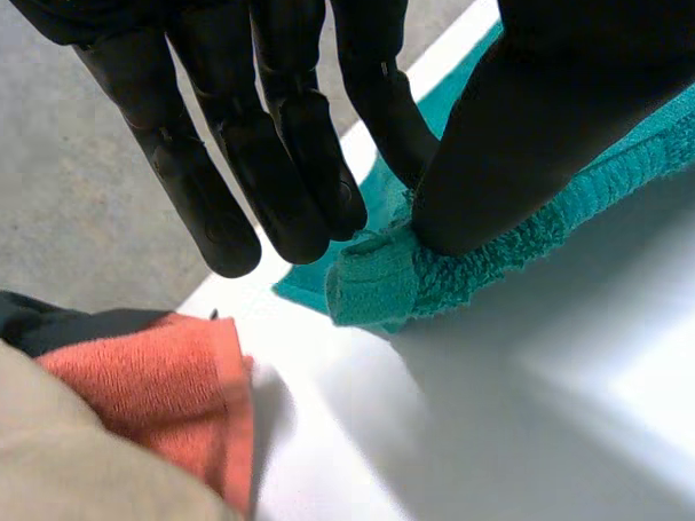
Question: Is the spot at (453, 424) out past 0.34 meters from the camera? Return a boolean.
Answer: false

